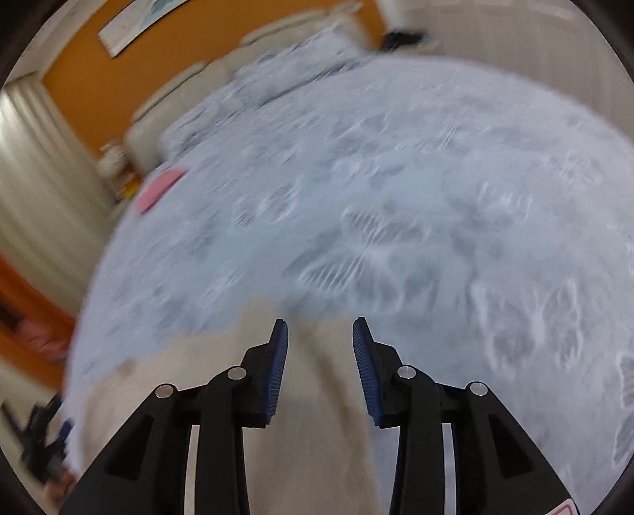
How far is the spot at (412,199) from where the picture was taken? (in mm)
254 millimeters

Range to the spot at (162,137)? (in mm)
1128 millimeters

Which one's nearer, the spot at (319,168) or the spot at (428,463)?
The spot at (428,463)

